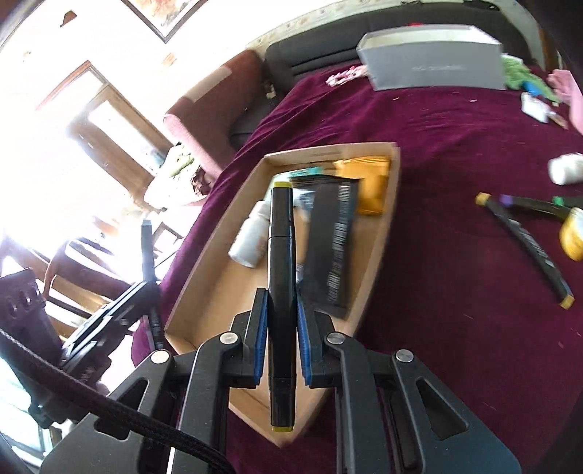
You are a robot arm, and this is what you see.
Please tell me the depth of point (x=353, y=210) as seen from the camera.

0.187 meters

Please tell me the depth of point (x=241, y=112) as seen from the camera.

1.334 meters

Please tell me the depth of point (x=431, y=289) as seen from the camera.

0.152 meters

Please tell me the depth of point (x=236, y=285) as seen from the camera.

0.264 meters

